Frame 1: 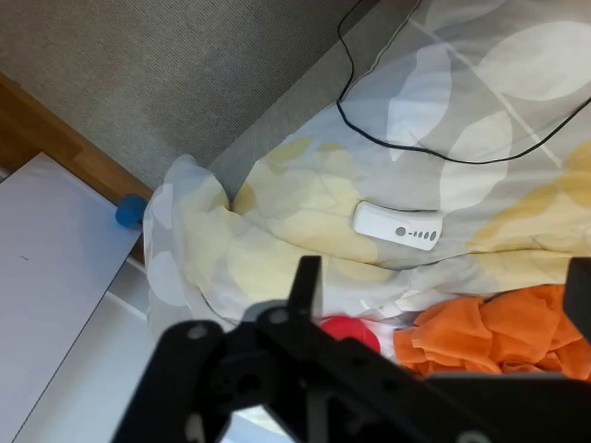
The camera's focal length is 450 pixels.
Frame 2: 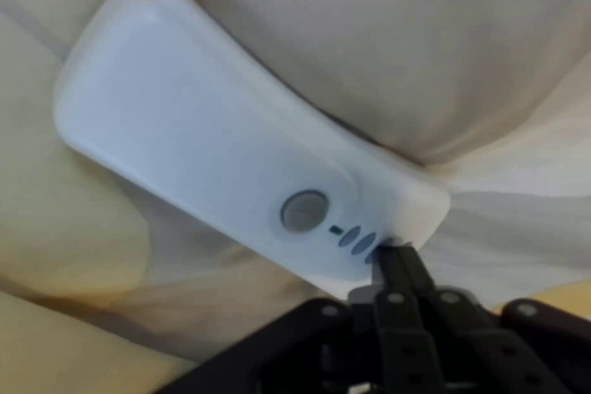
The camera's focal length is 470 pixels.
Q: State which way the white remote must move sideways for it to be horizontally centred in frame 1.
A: left
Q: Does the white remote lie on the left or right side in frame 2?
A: left
